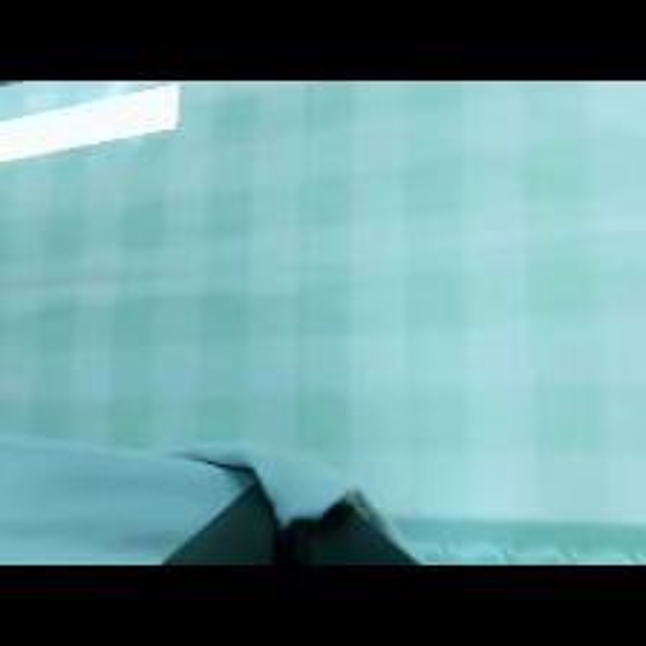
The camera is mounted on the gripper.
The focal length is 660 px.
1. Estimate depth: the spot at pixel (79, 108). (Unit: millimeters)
approx. 580 mm
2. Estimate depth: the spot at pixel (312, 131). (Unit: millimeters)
approx. 498 mm
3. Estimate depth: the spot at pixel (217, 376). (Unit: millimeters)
approx. 489 mm
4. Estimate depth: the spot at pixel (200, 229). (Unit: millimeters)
approx. 515 mm
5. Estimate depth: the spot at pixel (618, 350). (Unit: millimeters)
approx. 394 mm
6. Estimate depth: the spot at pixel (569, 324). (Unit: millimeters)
approx. 406 mm
